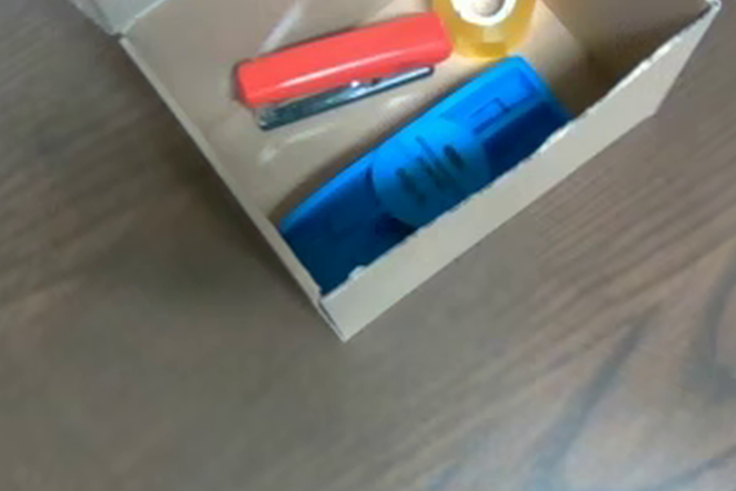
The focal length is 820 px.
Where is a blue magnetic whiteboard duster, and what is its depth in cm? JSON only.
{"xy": [489, 124], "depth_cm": 37.6}
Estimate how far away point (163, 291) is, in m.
0.40
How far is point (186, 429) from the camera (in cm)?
38.2
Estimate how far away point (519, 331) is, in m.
0.38
